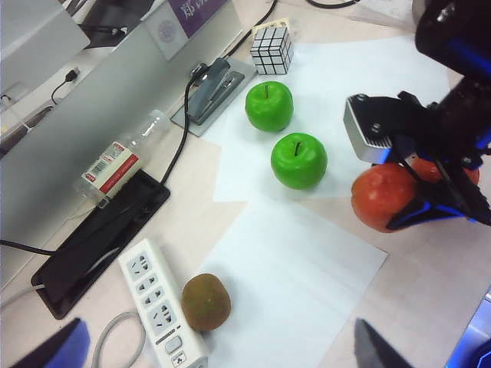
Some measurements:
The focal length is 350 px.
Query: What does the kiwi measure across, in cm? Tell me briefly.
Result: The kiwi has a width of 5.9 cm.
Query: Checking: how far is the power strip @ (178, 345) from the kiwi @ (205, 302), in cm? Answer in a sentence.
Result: In the real scene, the power strip @ (178, 345) and the kiwi @ (205, 302) are separated by 6.3 cm, point to point.
